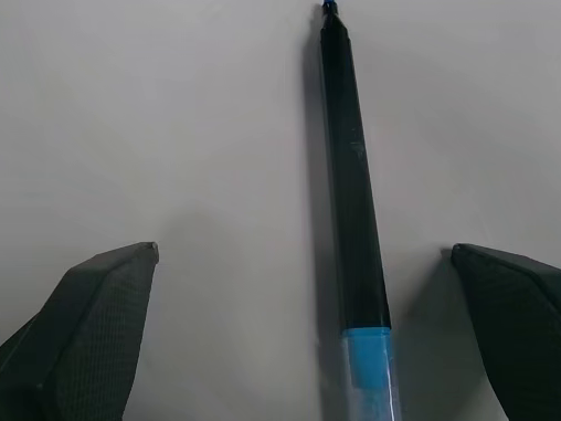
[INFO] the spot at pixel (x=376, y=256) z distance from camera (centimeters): 9.4
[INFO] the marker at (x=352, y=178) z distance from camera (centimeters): 10.2
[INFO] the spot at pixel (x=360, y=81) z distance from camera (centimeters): 12.4
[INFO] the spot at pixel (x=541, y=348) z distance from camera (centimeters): 6.9
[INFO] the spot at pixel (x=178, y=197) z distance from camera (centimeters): 10.9
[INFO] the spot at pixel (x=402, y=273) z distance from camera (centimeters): 10.1
